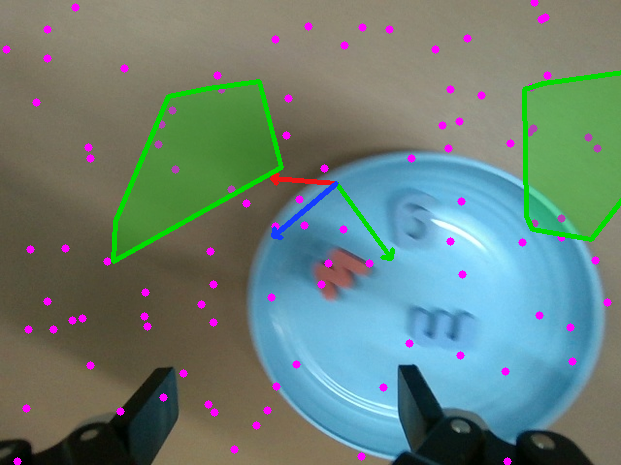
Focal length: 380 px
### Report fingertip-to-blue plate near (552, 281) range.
The gap is 15.9 cm.

